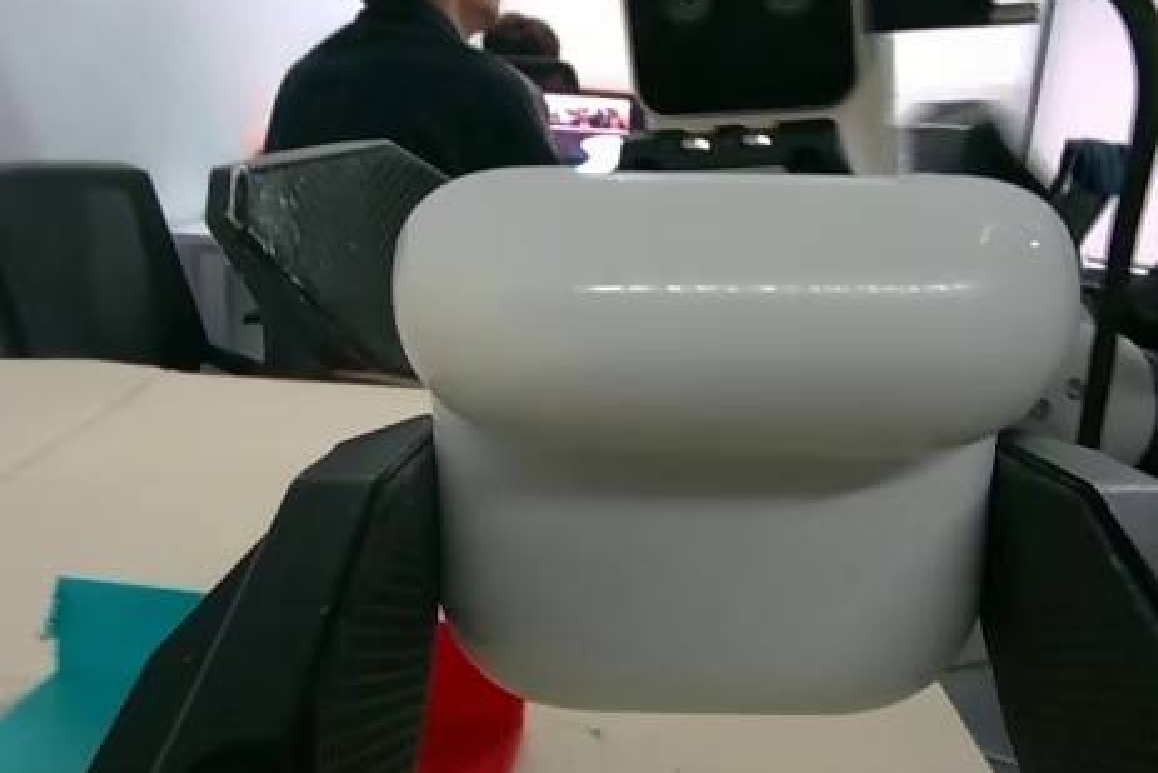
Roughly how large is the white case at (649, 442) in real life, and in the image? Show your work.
Physical size ≈ 4.9 cm
Edges: (436, 439), (994, 447)
Size in pixels = √((994 − 436)² + (447 − 439)²) = 558 px
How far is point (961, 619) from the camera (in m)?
0.088
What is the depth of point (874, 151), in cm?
16.7
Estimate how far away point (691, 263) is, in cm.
7.5
